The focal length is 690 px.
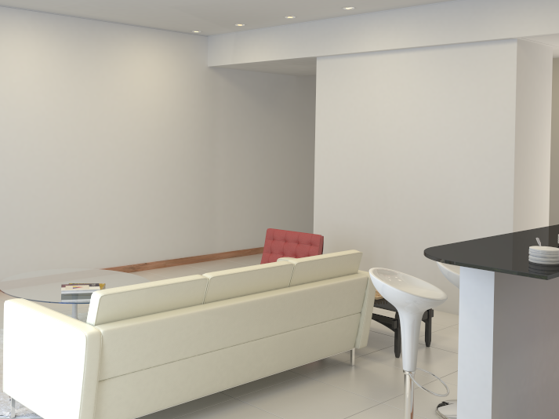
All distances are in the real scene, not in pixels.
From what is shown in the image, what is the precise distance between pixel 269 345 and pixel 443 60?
390 cm

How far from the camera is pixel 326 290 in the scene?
507 centimetres

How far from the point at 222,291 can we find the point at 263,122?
6.38 meters

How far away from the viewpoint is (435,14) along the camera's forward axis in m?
7.15

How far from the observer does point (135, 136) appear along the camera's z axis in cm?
884

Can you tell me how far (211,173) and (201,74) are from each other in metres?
1.40

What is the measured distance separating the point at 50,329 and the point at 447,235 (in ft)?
15.1

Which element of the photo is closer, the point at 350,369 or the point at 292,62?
the point at 350,369

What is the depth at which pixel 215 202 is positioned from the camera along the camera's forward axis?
9.97m

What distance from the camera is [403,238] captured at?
772cm

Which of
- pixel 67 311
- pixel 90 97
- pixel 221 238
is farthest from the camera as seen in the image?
pixel 221 238

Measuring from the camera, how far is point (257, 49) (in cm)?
893

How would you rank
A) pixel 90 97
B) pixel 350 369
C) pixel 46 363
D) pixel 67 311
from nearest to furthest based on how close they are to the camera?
pixel 46 363, pixel 350 369, pixel 67 311, pixel 90 97

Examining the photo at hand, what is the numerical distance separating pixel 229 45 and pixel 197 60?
0.53 m

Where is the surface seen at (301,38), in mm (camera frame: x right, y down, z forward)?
(274, -2100, 8409)

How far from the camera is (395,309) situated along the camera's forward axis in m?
5.72

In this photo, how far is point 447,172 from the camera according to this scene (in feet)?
24.0

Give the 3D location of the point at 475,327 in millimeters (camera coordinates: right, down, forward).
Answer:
(1016, 608, 3769)

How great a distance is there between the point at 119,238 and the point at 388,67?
3947mm

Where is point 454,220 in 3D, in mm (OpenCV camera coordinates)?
(1784, 100, 7288)

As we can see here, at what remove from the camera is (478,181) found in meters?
7.07

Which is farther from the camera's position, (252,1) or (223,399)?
(252,1)

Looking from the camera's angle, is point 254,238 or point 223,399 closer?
point 223,399
